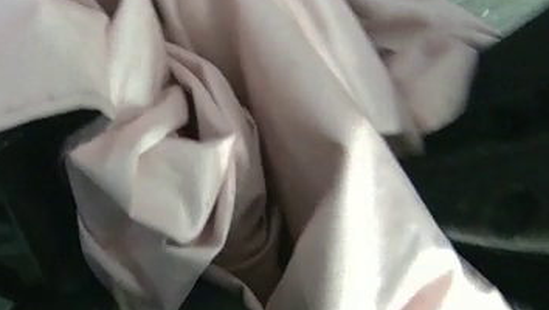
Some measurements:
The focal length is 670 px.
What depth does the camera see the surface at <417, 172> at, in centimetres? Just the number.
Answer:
13.1
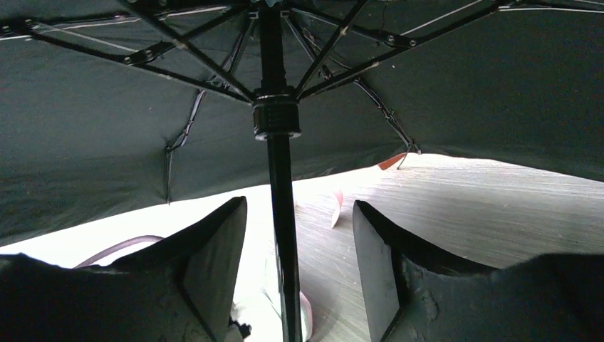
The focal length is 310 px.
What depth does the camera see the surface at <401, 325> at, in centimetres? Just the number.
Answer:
7.7
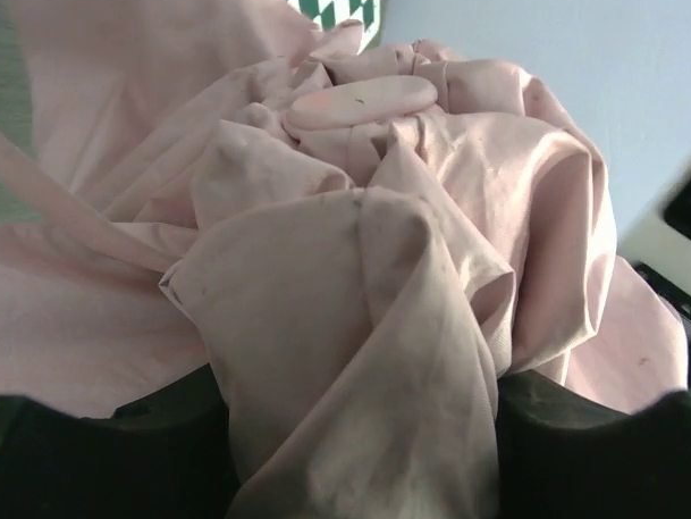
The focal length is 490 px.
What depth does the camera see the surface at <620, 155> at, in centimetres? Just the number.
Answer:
64.0
